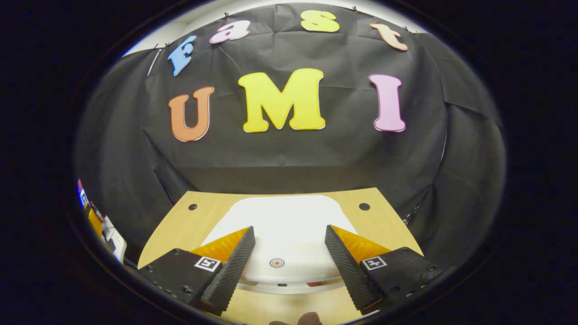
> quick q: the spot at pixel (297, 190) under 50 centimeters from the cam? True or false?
false
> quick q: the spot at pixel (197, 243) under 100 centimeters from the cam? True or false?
true
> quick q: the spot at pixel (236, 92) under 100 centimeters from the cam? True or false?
true
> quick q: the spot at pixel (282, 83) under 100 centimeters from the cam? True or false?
true
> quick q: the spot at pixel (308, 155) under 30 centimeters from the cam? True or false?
false
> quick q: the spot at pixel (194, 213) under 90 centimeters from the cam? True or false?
true
